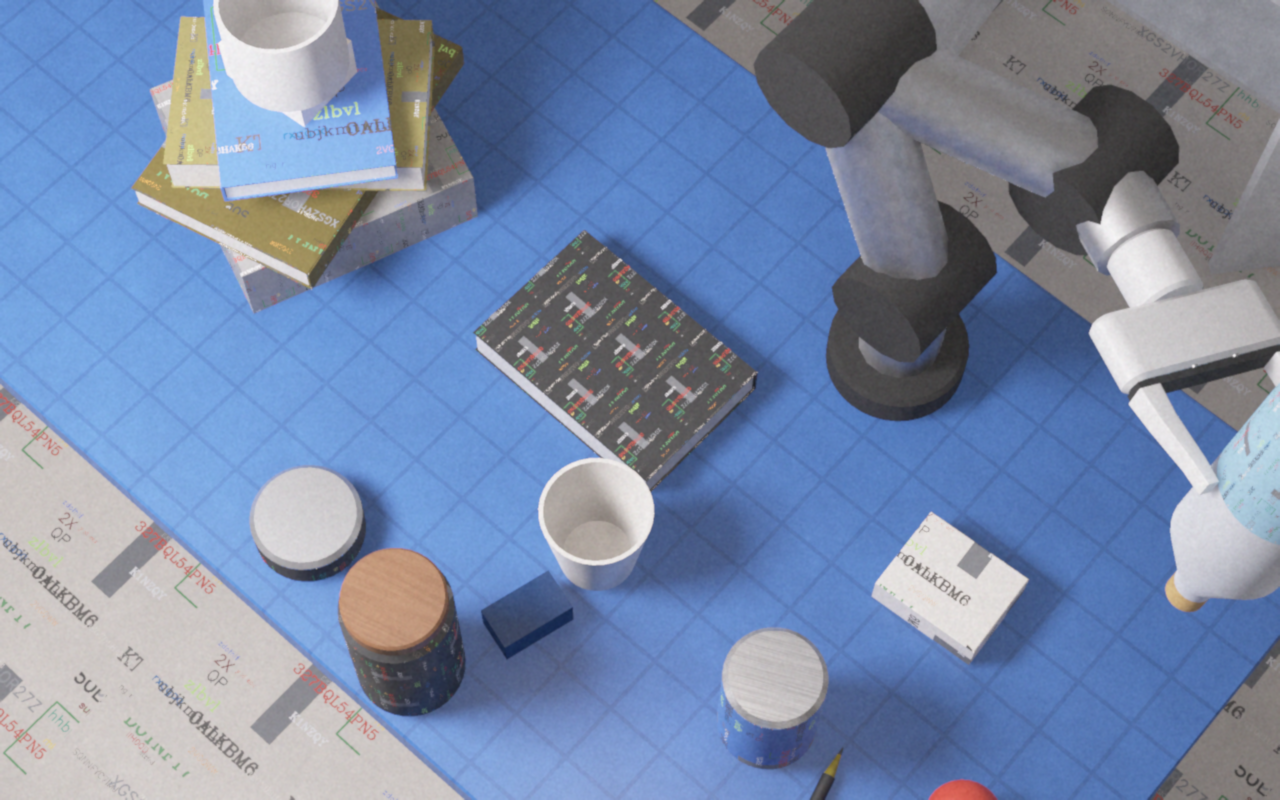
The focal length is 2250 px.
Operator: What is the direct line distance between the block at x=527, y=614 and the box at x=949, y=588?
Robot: ~31 centimetres
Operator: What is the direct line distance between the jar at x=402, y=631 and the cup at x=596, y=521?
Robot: ~24 centimetres
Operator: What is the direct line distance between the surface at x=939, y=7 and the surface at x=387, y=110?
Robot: ~94 centimetres
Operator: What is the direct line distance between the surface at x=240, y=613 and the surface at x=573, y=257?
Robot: ~78 centimetres
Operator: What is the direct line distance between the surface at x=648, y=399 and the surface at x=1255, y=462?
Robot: ~49 centimetres
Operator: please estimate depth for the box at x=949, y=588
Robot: ~168 centimetres
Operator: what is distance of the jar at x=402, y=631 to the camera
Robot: ~153 centimetres
